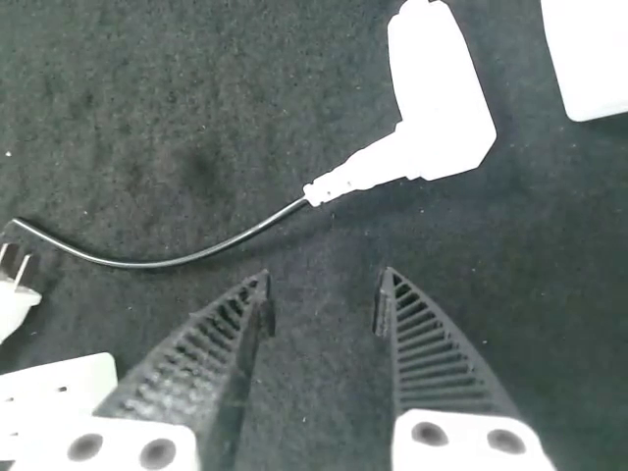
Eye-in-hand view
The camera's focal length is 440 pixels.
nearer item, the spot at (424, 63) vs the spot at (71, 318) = spot at (424, 63)
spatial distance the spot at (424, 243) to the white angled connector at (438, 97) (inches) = 1.9
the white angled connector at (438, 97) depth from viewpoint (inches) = 5.2
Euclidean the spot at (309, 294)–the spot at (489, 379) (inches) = 3.0
